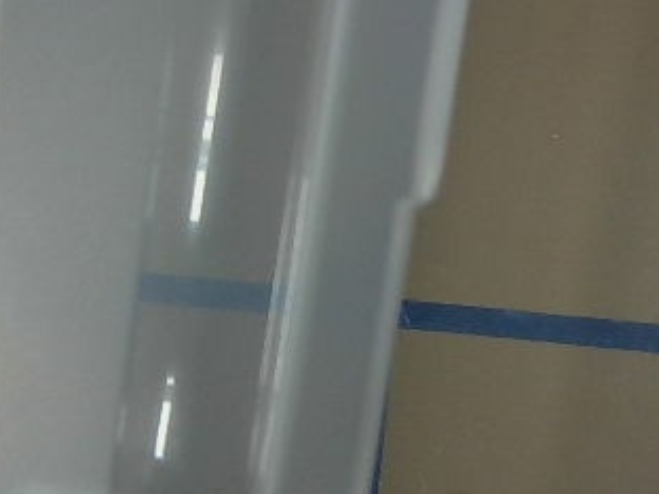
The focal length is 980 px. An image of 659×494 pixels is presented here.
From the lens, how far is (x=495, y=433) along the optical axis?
0.33 metres

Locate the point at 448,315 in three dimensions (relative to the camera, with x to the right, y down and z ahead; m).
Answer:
(0.040, 0.023, 0.327)

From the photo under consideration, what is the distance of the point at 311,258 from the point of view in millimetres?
327

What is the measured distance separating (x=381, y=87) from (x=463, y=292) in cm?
7.3

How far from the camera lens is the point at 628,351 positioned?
1.060 feet

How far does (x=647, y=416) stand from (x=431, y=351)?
77mm

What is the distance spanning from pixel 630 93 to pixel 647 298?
6.9 cm

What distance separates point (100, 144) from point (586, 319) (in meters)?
0.17

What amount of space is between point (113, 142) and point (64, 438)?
10.1 centimetres

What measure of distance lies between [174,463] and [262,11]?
154mm

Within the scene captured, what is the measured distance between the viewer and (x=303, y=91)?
0.32m

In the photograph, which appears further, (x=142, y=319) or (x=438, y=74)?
(x=142, y=319)

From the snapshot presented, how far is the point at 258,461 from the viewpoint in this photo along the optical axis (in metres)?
0.34

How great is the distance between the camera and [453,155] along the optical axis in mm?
317

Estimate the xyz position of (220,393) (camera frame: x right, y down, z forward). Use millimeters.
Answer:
(-36, 49, 339)

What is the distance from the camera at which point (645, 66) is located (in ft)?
1.00

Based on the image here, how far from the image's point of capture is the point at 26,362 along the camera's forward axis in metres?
0.34

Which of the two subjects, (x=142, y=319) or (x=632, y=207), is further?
(x=142, y=319)

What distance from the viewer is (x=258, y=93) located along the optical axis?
319 millimetres

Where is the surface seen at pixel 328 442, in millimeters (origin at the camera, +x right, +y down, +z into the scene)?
(0, 66, 339)
